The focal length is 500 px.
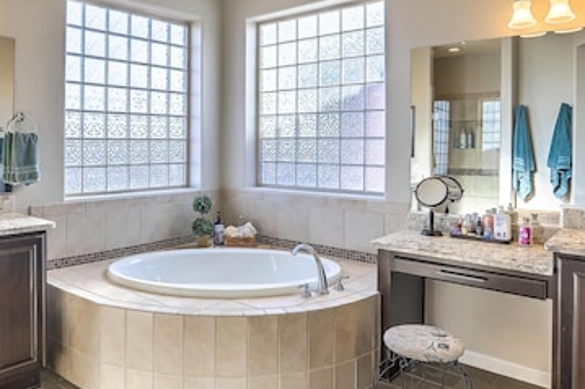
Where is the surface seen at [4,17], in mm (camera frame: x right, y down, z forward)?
(-1816, -1113, 2822)

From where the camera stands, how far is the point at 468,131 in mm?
3276

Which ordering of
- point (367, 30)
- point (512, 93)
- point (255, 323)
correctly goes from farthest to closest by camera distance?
1. point (367, 30)
2. point (512, 93)
3. point (255, 323)

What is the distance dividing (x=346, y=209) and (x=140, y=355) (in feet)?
6.00

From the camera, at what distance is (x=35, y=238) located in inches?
103

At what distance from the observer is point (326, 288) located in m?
2.96

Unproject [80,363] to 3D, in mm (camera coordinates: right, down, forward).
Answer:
(-1176, 932, 2715)

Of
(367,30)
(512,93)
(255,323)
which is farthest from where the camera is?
(367,30)

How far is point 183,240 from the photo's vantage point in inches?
161

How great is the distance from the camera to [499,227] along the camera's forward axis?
310 cm

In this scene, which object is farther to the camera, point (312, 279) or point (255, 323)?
point (312, 279)

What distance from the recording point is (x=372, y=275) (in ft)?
11.1

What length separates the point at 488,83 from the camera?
10.5 feet

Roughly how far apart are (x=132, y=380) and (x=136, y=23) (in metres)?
2.68

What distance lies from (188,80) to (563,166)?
286cm

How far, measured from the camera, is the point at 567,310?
2589 millimetres

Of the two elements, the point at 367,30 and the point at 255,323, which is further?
the point at 367,30

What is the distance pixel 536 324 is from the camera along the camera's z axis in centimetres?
316

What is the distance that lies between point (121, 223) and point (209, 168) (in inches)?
40.2

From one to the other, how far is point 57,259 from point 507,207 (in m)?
2.85

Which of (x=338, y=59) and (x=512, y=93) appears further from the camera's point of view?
(x=338, y=59)

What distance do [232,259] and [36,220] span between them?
156cm

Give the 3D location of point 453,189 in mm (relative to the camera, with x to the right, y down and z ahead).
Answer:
(989, -46, 3333)
